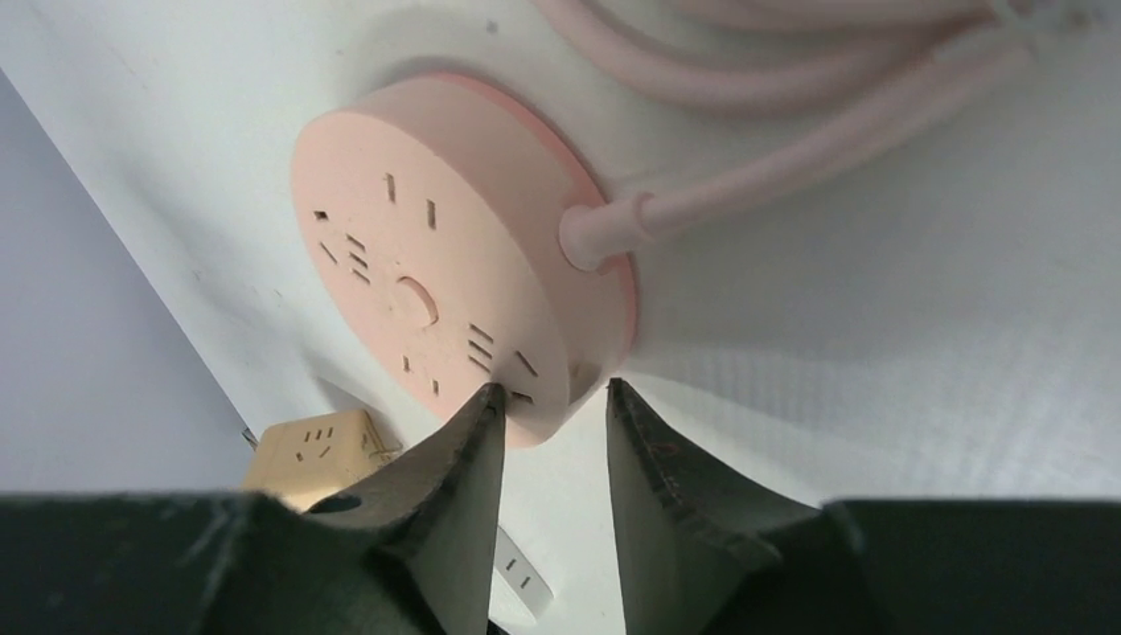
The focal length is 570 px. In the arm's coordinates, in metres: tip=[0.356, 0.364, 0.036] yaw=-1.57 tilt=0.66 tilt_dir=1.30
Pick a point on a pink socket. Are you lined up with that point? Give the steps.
Pink socket: pixel (425, 286)
Spot straight below the gripper: (562, 383)
Error right in the picture ≈ -0.035 m
Error up in the picture ≈ 0.024 m
Picture right, in the arm's axes = (cos(yaw), sin(yaw)) = (cos(-1.57), sin(-1.57)) = (0.001, -1.000)
Picture up, in the arm's axes = (-sin(yaw), cos(yaw)) = (1.000, 0.001)
Move = error right * picture right + error up * picture up = -0.035 * (0.001, -1.000) + 0.024 * (1.000, 0.001) = (0.024, 0.035) m
Goal = tip + move = (0.356, 0.364) + (0.024, 0.035) = (0.380, 0.399) m
Distance to move = sqrt(0.024^2 + 0.035^2) = 0.042 m
Lined up (within 0.02 m)? 0.042 >= 0.02, so no
